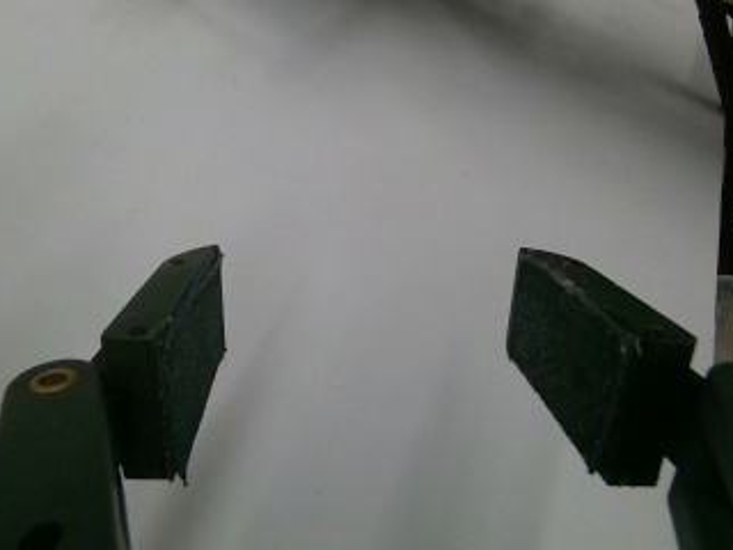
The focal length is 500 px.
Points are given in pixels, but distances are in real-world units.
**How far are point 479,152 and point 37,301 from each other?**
196 mm

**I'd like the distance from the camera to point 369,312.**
186 mm

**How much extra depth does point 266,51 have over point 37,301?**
77 mm

